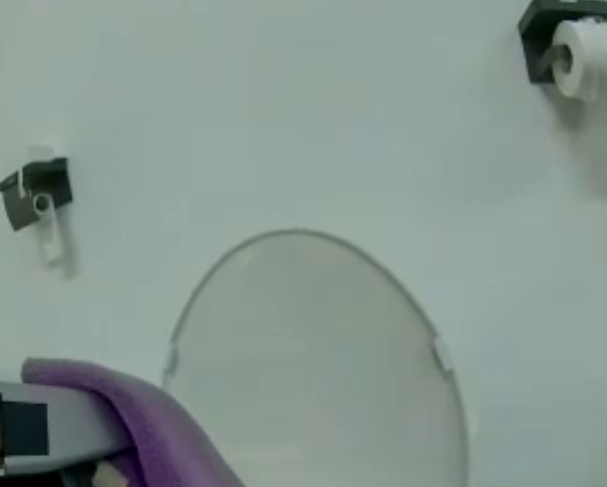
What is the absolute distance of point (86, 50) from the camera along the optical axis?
0.69 m

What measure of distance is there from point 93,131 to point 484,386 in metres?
0.95

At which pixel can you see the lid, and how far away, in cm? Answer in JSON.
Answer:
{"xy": [319, 382], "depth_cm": 31.5}

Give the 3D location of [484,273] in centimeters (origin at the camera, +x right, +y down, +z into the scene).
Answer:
(28.9, 3.7, 52.5)

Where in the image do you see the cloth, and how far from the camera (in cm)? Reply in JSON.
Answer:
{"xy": [145, 427], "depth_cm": 10.6}

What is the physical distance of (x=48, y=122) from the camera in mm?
741

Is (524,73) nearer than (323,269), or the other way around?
(323,269)

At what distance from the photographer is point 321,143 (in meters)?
0.58

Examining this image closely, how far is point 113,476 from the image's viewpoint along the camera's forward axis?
105mm

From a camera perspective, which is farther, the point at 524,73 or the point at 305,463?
the point at 524,73

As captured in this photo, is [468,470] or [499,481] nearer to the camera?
[468,470]

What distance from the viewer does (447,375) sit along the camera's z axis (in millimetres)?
274

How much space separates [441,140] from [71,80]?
79.8 cm

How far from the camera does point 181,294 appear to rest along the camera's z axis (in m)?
0.68

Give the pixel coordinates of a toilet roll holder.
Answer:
(540, 37)

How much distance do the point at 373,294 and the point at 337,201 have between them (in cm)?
30.1

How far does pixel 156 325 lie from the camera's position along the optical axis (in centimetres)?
71.3

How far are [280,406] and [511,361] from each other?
0.43 m

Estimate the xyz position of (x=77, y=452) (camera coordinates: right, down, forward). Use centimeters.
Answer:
(-8.2, 7.2, 9.1)

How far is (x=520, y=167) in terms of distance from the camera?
499 millimetres
